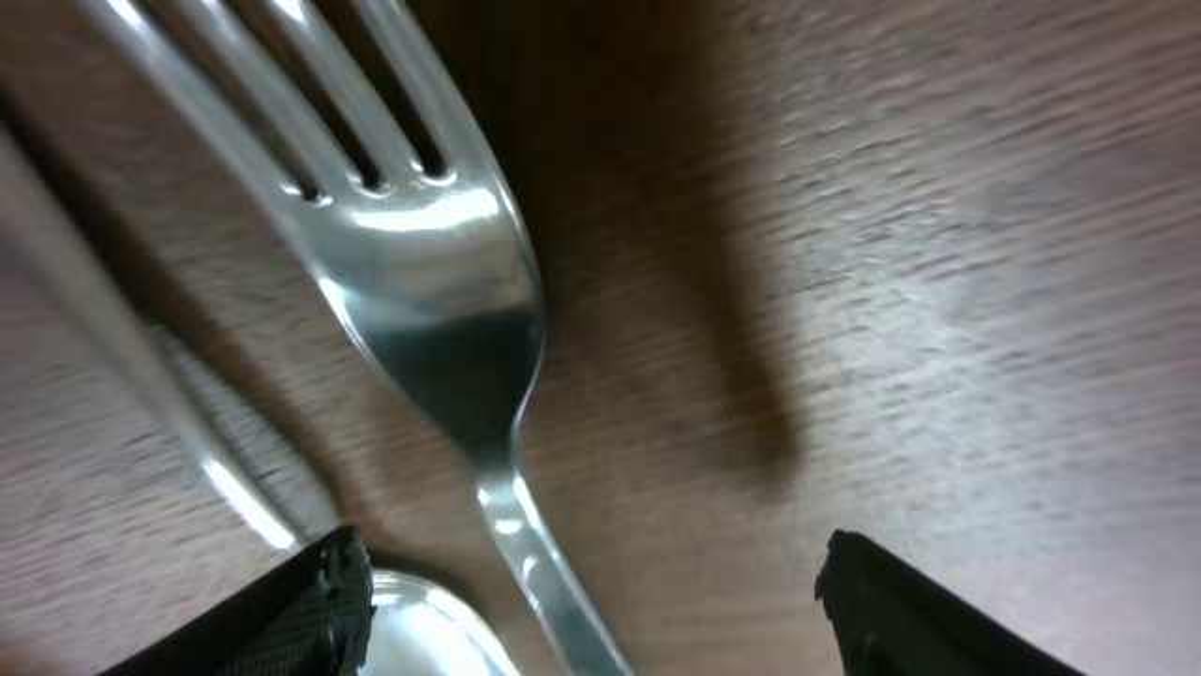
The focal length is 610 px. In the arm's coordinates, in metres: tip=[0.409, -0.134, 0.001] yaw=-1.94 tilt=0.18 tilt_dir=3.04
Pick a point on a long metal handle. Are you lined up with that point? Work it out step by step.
Long metal handle: at (582, 641)
Spot straight below the gripper: (591, 508)
Offset right in the image ≈ -0.002 m
Offset up in the image ≈ -0.040 m
Image right, in the arm's axes = (cos(yaw), sin(yaw)) = (cos(-1.94), sin(-1.94)) = (-0.361, -0.933)
Image up, in the arm's axes = (-sin(yaw), cos(yaw)) = (0.933, -0.361)
Move = offset right × image right + offset up × image up = -0.002 × (-0.361, -0.933) + (-0.040) × (0.933, -0.361) = (-0.037, 0.016) m
Target = tip + move = (0.409, -0.134) + (-0.037, 0.016) = (0.372, -0.118) m
Length of the move = √((-0.037)² + 0.016²) = 0.040 m
Lined up (within 0.02 m)? 0.040 ≥ 0.02, so no
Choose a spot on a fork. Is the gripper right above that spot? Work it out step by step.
Fork: at (406, 241)
Spot straight below the gripper: (591, 508)
Offset right in the image ≈ -0.022 m
Offset up in the image ≈ 0.051 m
Image right, in the arm's axes = (cos(yaw), sin(yaw)) = (cos(-1.94), sin(-1.94)) = (-0.361, -0.933)
Image up, in the arm's axes = (-sin(yaw), cos(yaw)) = (0.933, -0.361)
Move = offset right × image right + offset up × image up = -0.022 × (-0.361, -0.933) + 0.051 × (0.933, -0.361) = (0.056, 0.002) m
Target = tip + move = (0.409, -0.134) + (0.056, 0.002) = (0.465, -0.132) m
Length of the move = √(0.056² + 0.002²) = 0.056 m
Lined up (within 0.02 m)? 0.056 ≥ 0.02, so no
